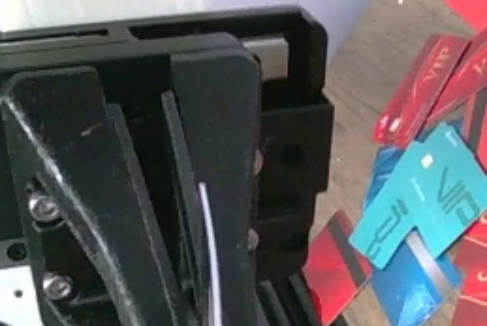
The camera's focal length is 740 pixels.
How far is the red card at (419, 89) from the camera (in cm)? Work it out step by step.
Actual span ≈ 9.1 cm
Endpoints: (389, 143), (449, 36)
Span in pixels = sqrt((449 - 389)^2 + (143 - 36)^2) = 123 px
Depth = focal length * actual span / span in pixels = 740 * 9.1 / 123 = 54.7 cm
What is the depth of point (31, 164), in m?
0.145
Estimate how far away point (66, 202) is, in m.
0.135
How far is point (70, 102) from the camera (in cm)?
14.6
